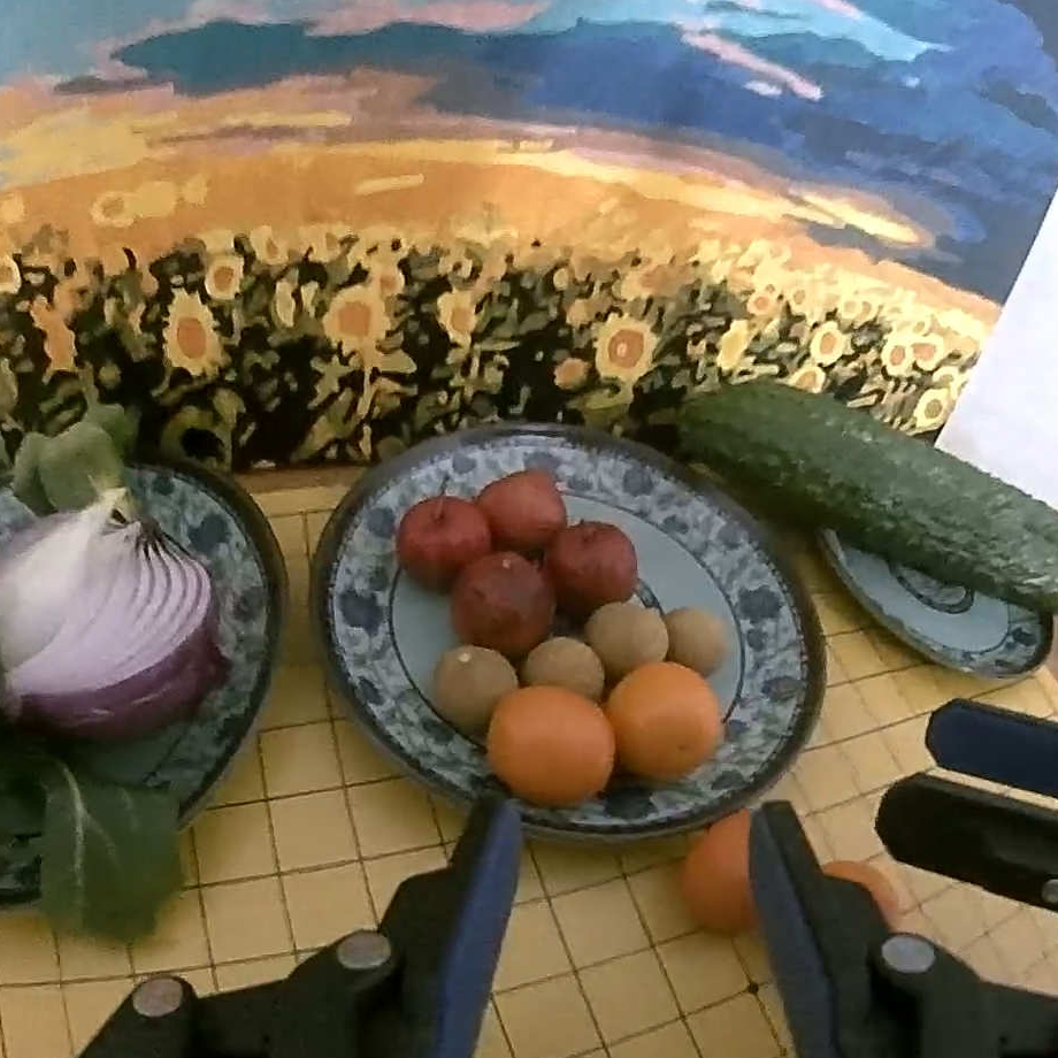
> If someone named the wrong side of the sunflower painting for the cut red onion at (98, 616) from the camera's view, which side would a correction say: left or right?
Left.
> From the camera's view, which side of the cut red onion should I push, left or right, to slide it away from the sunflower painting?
Right.
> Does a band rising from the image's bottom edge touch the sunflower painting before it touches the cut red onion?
No.
